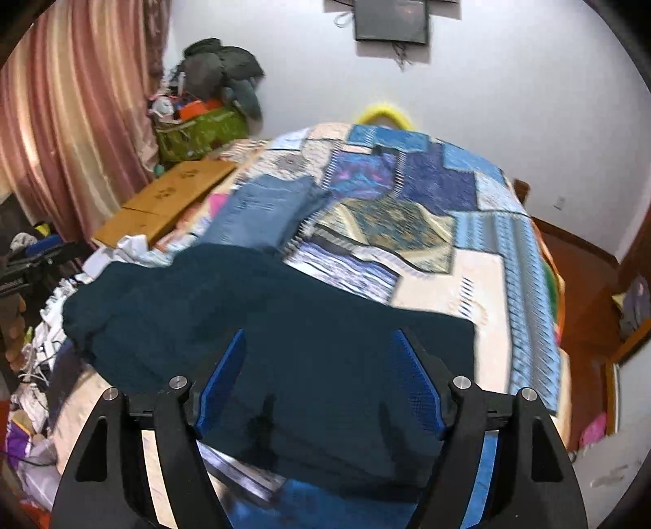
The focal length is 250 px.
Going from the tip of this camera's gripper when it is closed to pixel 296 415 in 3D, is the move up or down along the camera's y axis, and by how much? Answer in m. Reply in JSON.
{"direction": "down", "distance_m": 0.070}

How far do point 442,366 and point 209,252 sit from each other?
322mm

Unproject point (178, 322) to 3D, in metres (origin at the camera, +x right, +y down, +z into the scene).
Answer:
(-0.141, 0.054, 0.223)

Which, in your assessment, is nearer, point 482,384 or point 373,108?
point 482,384

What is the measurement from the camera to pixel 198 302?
242 mm

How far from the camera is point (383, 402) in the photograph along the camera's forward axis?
0.17 meters

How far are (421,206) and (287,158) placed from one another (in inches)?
16.29

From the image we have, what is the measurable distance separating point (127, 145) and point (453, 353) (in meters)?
1.93

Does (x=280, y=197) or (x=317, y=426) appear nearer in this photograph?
(x=317, y=426)

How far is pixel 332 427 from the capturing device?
15.4 centimetres

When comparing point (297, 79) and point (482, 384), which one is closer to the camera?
point (482, 384)

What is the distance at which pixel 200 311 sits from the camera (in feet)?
0.76

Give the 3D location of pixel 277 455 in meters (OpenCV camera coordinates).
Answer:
(-0.028, 0.129, 0.139)

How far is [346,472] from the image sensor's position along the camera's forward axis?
0.418 feet

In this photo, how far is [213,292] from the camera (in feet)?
0.82

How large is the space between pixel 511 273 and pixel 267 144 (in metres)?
0.79

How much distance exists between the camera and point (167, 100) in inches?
50.03

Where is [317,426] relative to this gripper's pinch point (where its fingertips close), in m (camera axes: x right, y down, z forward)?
(-0.001, 0.075, 0.025)

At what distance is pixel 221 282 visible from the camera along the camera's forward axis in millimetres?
266

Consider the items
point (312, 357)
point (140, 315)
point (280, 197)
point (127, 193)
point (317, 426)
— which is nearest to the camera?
point (317, 426)

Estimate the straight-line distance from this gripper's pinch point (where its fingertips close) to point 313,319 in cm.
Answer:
10.0

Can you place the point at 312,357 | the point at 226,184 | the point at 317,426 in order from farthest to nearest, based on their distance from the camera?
the point at 226,184
the point at 312,357
the point at 317,426

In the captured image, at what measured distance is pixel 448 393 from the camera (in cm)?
6.5

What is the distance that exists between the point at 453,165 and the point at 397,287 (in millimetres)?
427

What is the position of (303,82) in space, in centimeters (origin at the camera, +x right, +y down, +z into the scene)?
(-9.2, -116.5, 125.1)

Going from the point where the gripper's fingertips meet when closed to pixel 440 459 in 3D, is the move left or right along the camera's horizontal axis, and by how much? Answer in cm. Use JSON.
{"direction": "right", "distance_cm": 2.9}

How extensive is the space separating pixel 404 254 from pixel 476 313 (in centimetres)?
14.6
